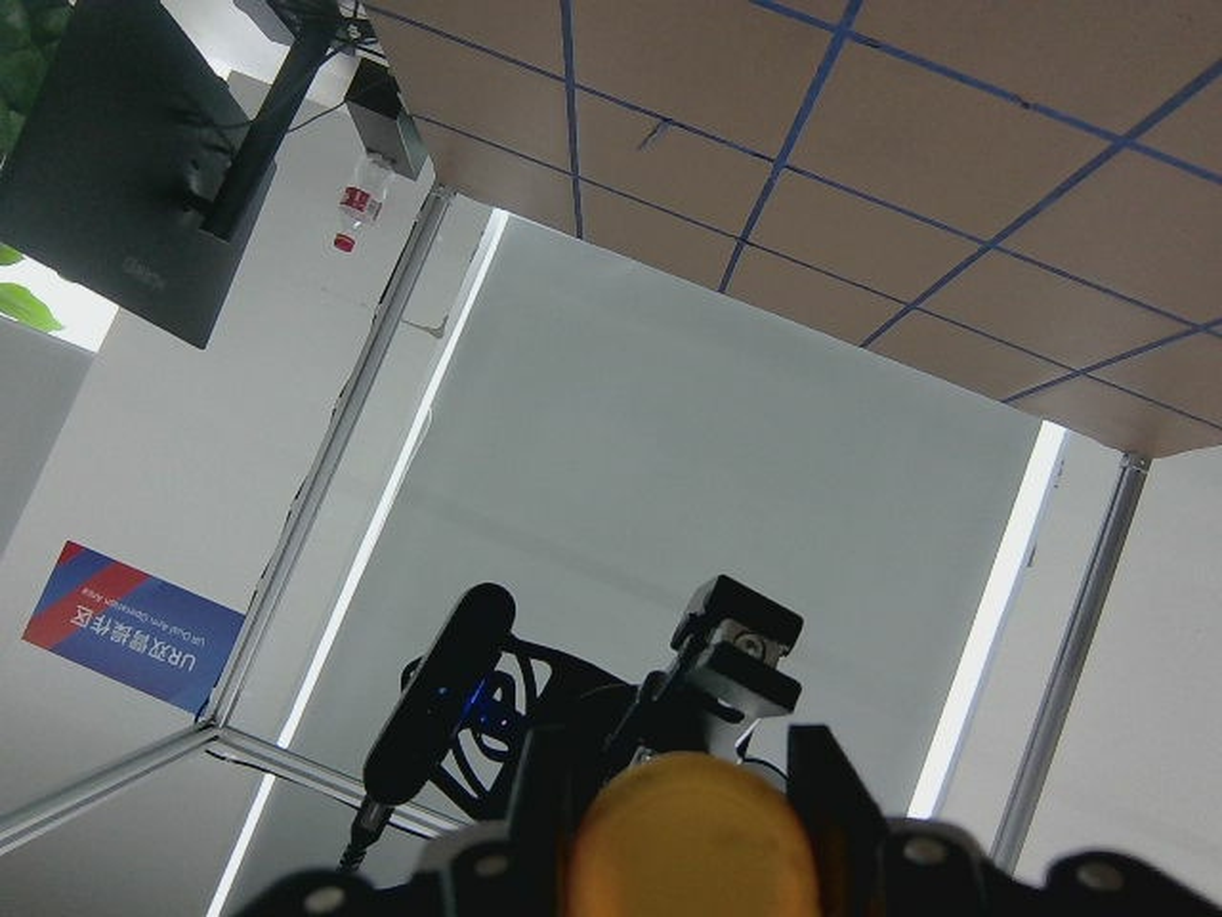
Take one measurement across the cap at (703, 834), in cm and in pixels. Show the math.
True size ≈ 3.4 cm
Opposite edges: (579, 834), (804, 834)
Size in pixels = 804 − 579 = 225 px
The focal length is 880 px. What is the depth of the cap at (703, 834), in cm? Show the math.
Distance = focal length × true size ÷ size in pixels = 880 × 3.4 ÷ 225 = 13.3 cm
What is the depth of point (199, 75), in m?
1.089
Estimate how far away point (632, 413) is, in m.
2.487
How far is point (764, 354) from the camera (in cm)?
247.7
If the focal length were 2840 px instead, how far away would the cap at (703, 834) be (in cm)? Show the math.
Distance = focal length × true size ÷ size in pixels = 2840 × 3.4 ÷ 225 = 42.9 cm
